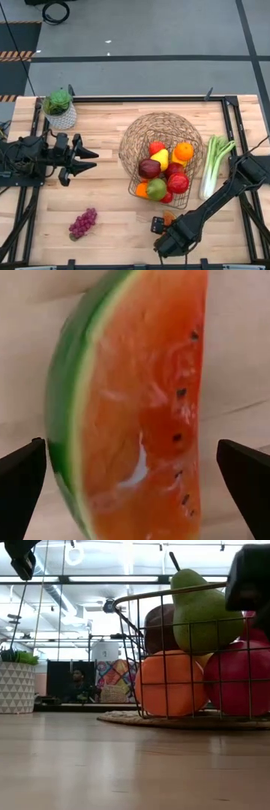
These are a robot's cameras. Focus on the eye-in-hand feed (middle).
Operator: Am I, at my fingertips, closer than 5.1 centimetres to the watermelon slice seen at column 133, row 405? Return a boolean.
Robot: true
